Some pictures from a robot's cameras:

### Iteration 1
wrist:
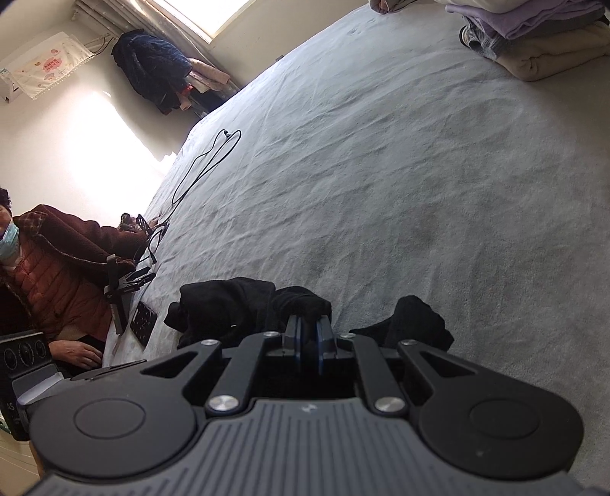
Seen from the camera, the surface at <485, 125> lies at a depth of 22 centimeters.
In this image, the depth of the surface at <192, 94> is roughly 218 centimeters.

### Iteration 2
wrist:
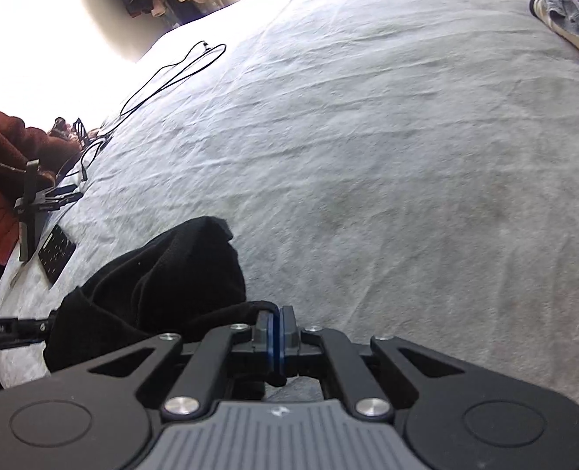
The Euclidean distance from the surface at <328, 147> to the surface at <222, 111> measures 22 centimeters.
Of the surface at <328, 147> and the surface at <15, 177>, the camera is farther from the surface at <15, 177>.
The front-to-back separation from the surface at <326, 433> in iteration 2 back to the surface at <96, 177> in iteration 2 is 49 centimeters.

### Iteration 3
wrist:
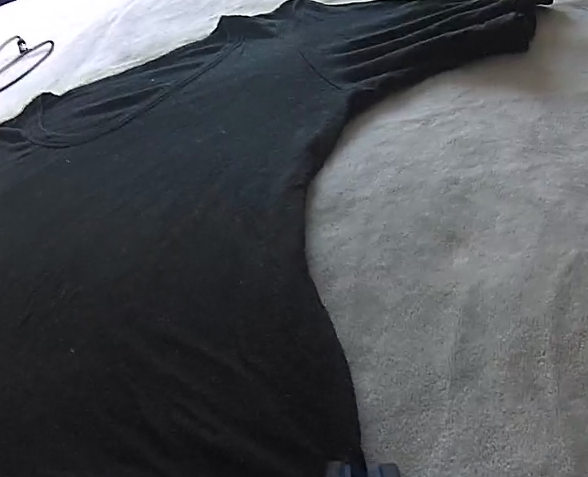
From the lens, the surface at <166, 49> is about 52 centimeters away.

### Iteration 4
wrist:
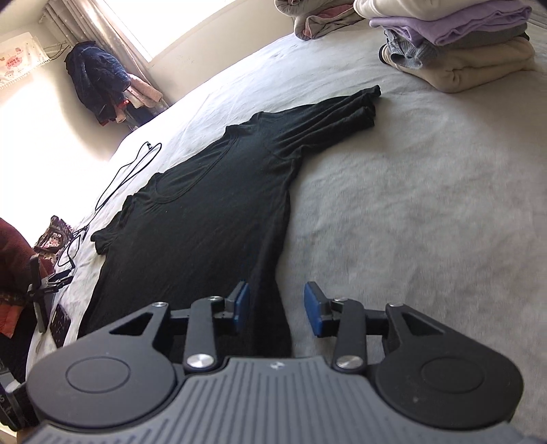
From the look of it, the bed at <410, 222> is 15 centimeters from the camera.
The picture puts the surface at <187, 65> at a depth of 201 centimeters.
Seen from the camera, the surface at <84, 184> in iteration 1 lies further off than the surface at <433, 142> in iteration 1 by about 126 centimeters.
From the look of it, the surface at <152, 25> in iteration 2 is 209 centimeters from the camera.
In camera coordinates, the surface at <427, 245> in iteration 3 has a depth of 21 centimeters.
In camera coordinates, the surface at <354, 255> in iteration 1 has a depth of 25 centimeters.
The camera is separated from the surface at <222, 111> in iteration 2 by 43 centimeters.
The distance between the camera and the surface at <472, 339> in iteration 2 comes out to 13 centimeters.
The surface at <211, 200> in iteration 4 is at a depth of 30 centimeters.
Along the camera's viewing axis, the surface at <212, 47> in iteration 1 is 200 centimeters out.
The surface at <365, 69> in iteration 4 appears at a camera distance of 33 centimeters.
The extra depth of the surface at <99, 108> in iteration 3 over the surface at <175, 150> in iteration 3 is 11 centimeters.
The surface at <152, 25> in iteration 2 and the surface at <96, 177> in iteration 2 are 235 centimeters apart.
